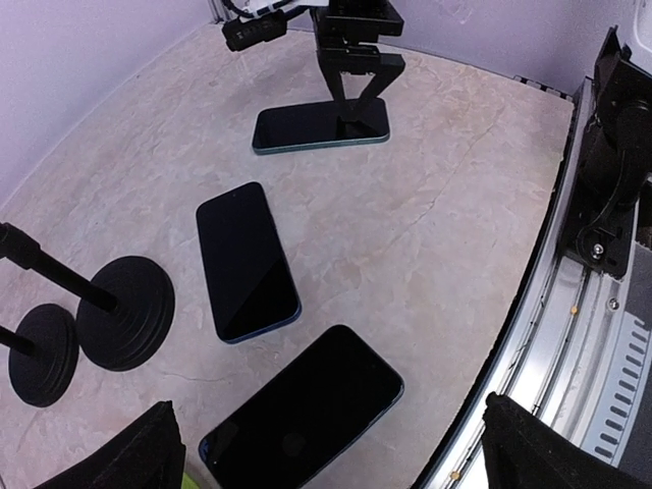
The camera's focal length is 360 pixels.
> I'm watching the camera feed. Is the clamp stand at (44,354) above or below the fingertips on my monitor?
above
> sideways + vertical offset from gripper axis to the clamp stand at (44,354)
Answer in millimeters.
left: 278 millimeters / down: 126 millimeters
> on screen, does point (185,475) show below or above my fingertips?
below
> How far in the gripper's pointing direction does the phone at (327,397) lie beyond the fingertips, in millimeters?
around 99 millimeters
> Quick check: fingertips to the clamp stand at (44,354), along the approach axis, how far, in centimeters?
around 13.1 centimeters
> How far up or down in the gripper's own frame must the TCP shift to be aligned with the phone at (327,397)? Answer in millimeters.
down: 107 millimeters
